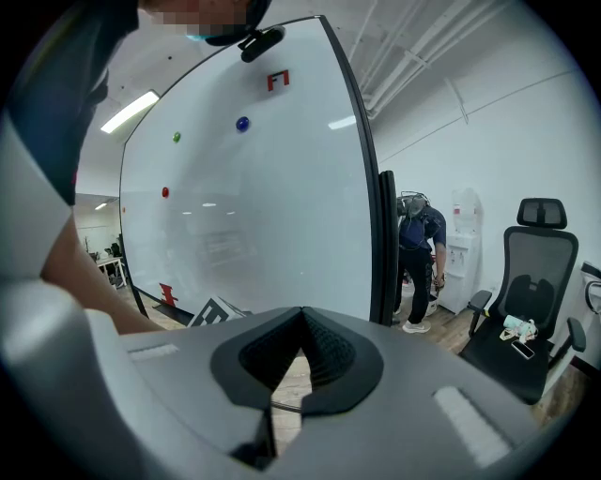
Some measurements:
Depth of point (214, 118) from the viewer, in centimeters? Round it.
Roughly 24 centimeters.

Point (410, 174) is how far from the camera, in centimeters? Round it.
Roughly 154 centimeters from the viewpoint.

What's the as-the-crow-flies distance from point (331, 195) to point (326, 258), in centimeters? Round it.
The distance is about 10 centimeters.

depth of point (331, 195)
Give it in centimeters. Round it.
It's 21 centimeters away.

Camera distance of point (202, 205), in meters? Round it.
Estimated at 0.28 meters.

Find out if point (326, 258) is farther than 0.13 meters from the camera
Yes.

